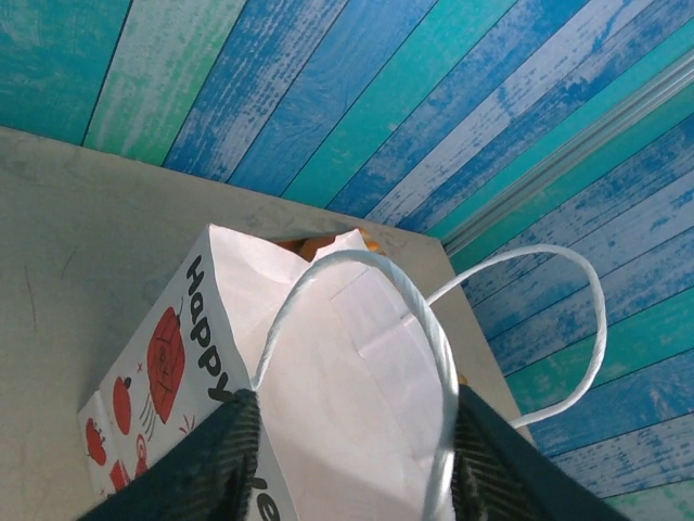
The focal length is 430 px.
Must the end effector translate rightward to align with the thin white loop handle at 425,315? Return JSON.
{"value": true}
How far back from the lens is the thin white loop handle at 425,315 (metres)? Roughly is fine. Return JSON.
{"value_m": 0.09}
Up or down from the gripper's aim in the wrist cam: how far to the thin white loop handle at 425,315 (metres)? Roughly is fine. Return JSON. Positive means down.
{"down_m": -0.02}
